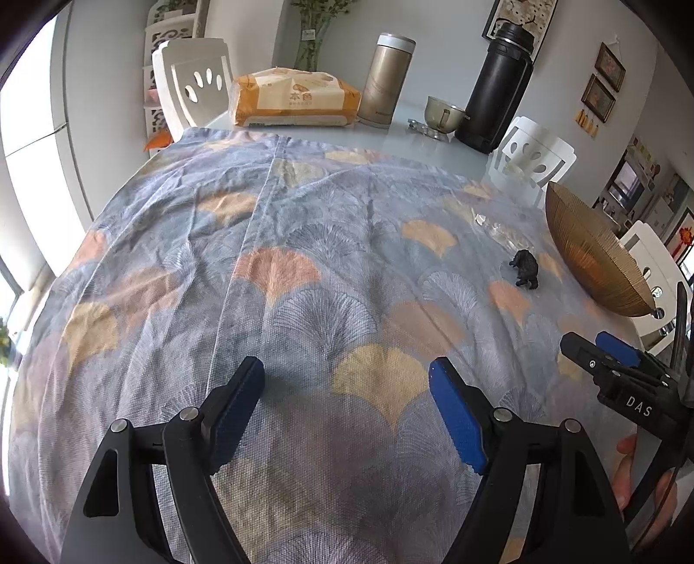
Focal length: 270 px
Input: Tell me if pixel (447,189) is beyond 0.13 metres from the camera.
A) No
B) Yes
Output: B)
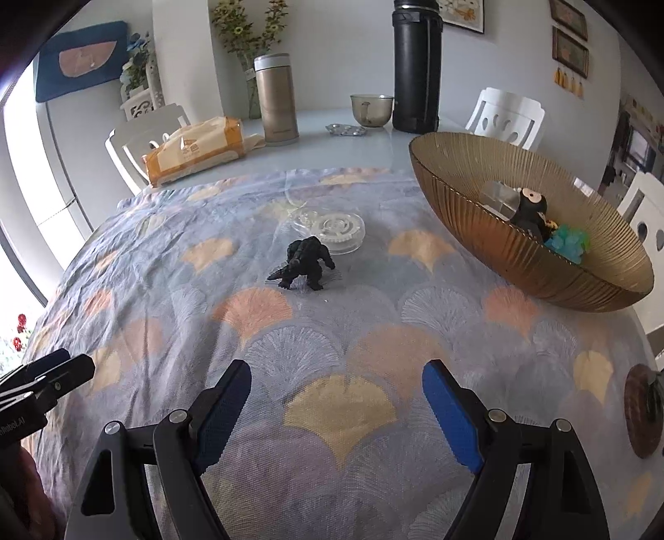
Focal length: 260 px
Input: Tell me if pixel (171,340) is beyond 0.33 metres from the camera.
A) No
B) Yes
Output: A)
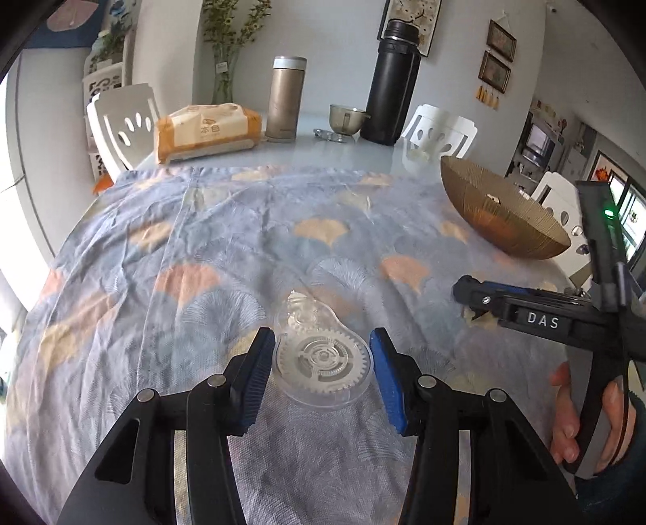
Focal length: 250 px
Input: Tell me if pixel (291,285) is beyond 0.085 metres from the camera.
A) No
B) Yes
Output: B)
